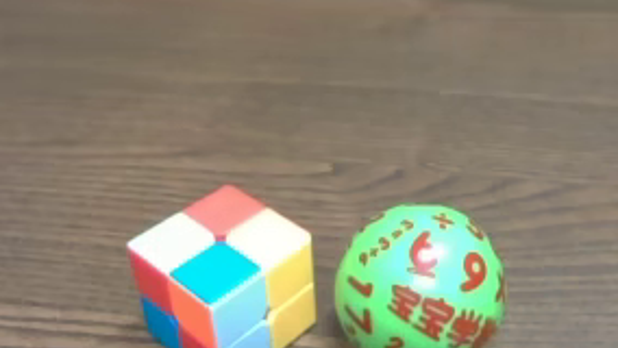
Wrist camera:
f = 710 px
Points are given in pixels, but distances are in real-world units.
<question>The point at (64, 77) to the point at (59, 272), how far? No need to be exact. Spell it out.</question>
<answer>one hundred ninety-two millimetres</answer>
<question>Which one's nearer, the point at (325, 166) or the point at (414, 275)?</question>
<answer>the point at (414, 275)</answer>
<question>Quick one: depth of the point at (64, 77)? No need to be exact. Spell it out.</question>
<answer>four hundred ninety-seven millimetres</answer>
